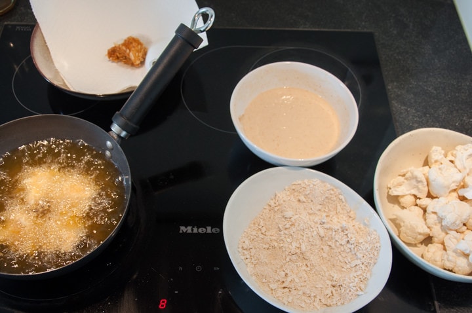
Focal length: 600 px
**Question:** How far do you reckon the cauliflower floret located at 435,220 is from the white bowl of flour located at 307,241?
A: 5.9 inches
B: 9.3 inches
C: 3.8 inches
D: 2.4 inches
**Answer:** A

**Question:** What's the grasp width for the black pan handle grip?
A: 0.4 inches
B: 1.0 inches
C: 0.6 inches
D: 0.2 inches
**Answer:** B

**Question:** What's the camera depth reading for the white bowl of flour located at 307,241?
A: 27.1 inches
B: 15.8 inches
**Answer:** A

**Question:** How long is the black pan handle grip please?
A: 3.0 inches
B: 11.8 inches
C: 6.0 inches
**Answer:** C

